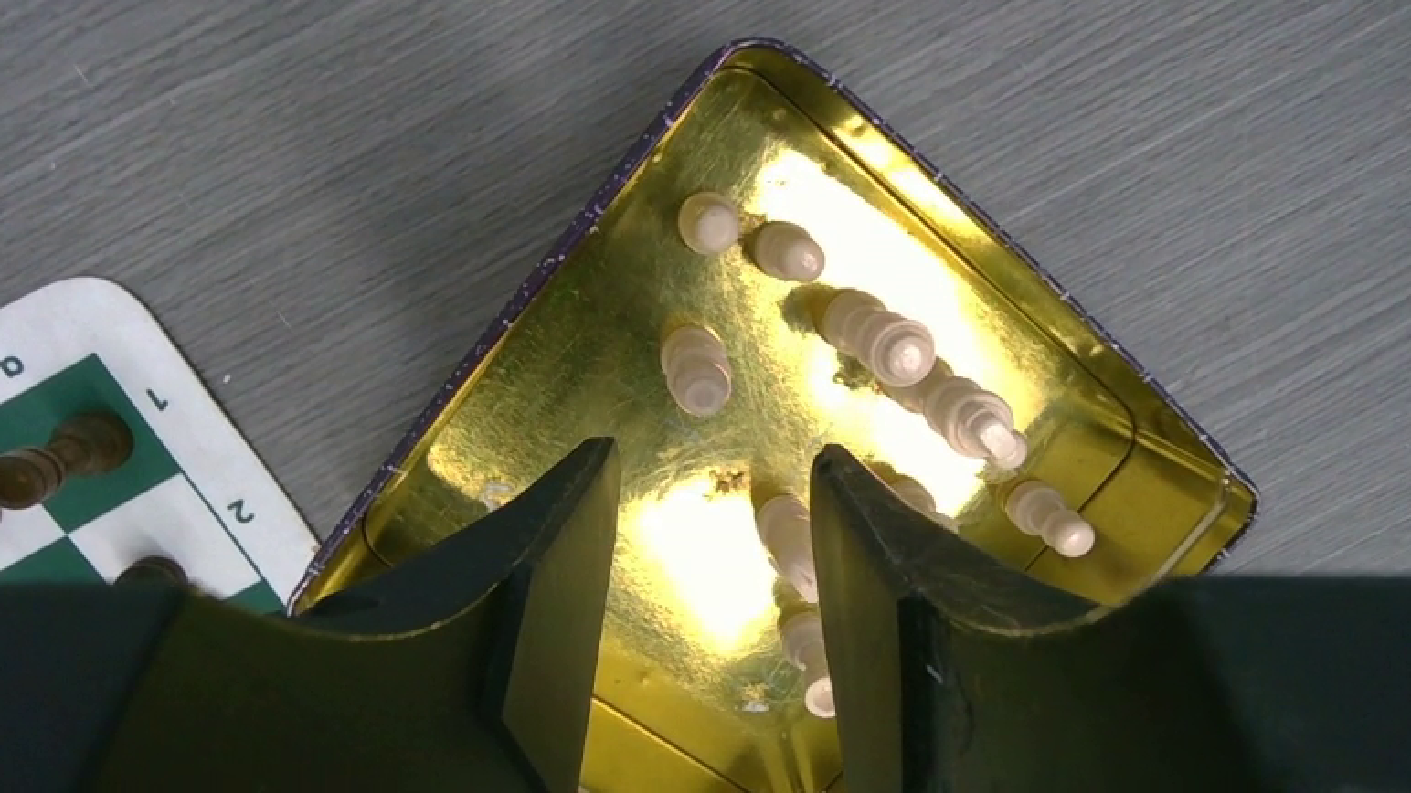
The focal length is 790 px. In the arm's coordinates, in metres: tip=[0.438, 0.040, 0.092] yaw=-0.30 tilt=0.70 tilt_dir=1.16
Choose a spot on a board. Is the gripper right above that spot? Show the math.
Board: at (70, 355)
Going straight down, the gripper lands at: (698, 418)
Offset right in the image ≈ -0.160 m
Offset up in the image ≈ 0.011 m
Image right, in the arm's axes = (cos(yaw), sin(yaw)) = (cos(-0.30), sin(-0.30)) = (0.955, -0.296)
Image up, in the arm's axes = (-sin(yaw), cos(yaw)) = (0.296, 0.955)
Move = offset right × image right + offset up × image up = -0.160 × (0.955, -0.296) + 0.011 × (0.296, 0.955) = (-0.150, 0.058) m
Target = tip + move = (0.438, 0.040) + (-0.150, 0.058) = (0.288, 0.098) m
Length of the move = √((-0.150)² + 0.058²) = 0.161 m
Lined up (within 0.02 m)? 0.161 ≥ 0.02, so no
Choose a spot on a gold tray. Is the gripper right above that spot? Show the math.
Gold tray: at (764, 136)
Going straight down, the gripper lands at: (698, 418)
Offset right in the image ≈ 0.020 m
Offset up in the image ≈ 0.066 m
Image right, in the arm's axes = (cos(yaw), sin(yaw)) = (cos(-0.30), sin(-0.30)) = (0.955, -0.296)
Image up, in the arm's axes = (-sin(yaw), cos(yaw)) = (0.296, 0.955)
Move = offset right × image right + offset up × image up = 0.020 × (0.955, -0.296) + 0.066 × (0.296, 0.955) = (0.039, 0.057) m
Target = tip + move = (0.438, 0.040) + (0.039, 0.057) = (0.477, 0.097) m
Length of the move = √(0.039² + 0.057²) = 0.069 m
Lined up (within 0.02 m)? 0.069 ≥ 0.02, so no
